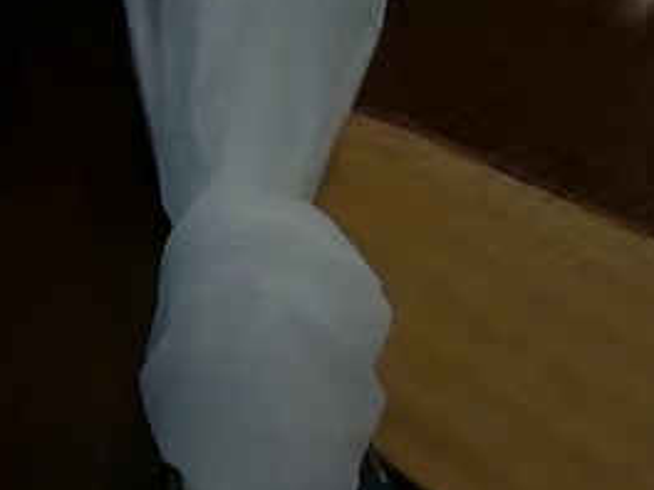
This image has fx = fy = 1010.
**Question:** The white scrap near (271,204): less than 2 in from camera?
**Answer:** No.

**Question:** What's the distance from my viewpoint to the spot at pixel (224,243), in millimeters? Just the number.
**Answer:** 93

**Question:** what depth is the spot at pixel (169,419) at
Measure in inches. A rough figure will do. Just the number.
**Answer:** 3

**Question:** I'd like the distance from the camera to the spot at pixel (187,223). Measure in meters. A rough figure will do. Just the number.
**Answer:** 0.10

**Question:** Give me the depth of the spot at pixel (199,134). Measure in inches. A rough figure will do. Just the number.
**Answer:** 4

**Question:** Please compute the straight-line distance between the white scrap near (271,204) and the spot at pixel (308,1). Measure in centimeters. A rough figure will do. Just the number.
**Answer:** 4

